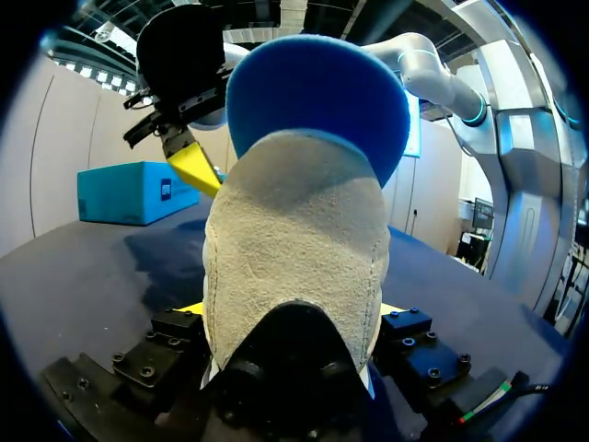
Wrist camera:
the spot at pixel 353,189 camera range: 6.8 centimeters
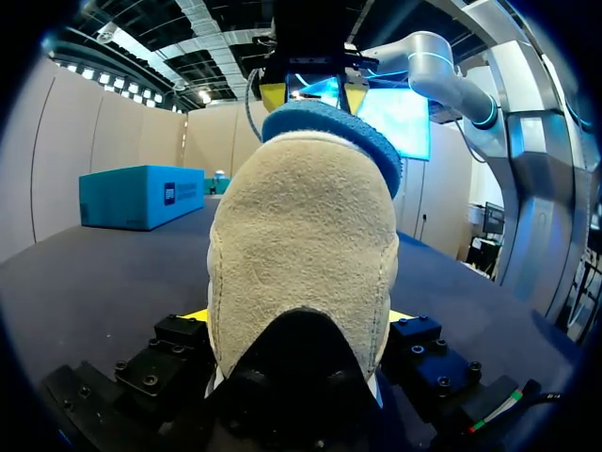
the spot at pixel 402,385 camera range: 5.7 centimeters
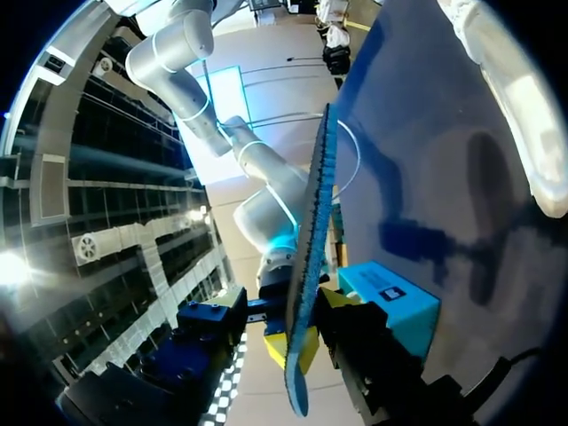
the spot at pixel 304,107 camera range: 190.5 centimeters
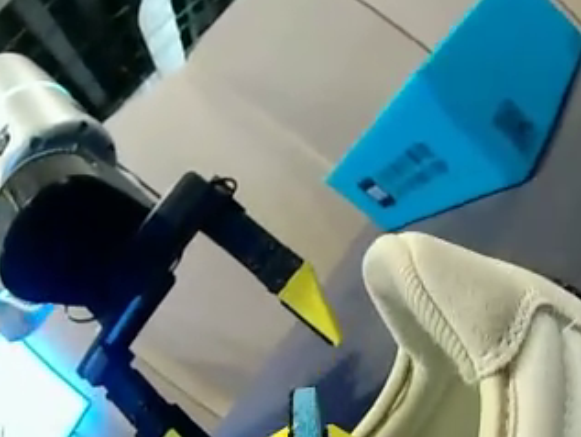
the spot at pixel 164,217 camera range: 18.4 centimeters
